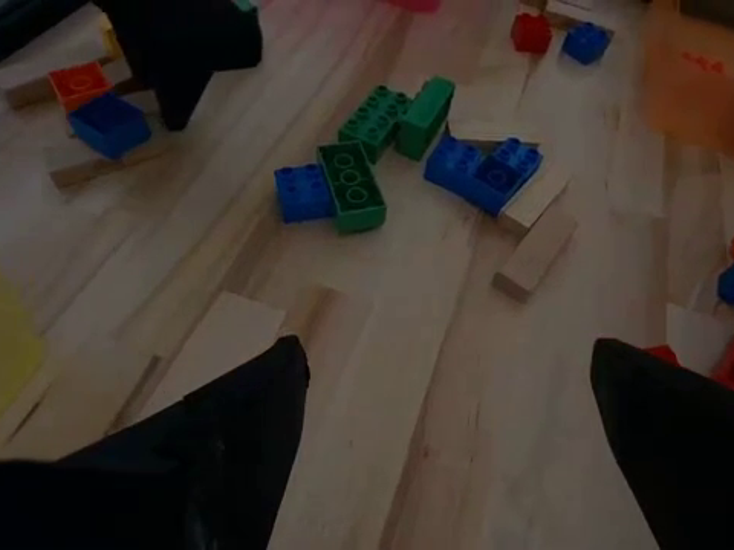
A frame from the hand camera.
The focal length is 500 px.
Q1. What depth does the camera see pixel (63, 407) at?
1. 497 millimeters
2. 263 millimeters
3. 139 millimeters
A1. 2

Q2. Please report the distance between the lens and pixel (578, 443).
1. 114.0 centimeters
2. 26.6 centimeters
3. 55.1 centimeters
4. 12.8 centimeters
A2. 2

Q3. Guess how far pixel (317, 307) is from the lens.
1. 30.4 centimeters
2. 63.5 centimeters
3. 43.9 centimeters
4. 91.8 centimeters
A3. 1

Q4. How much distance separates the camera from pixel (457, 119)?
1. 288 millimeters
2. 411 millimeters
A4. 2

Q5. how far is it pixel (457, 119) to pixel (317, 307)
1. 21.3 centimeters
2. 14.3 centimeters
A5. 1

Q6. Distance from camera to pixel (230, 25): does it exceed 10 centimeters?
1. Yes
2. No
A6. 1

